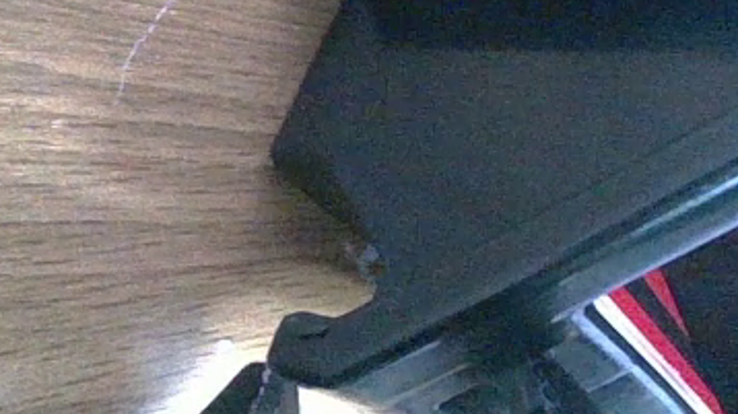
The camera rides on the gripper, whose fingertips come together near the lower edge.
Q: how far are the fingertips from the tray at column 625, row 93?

Approximately 45 millimetres

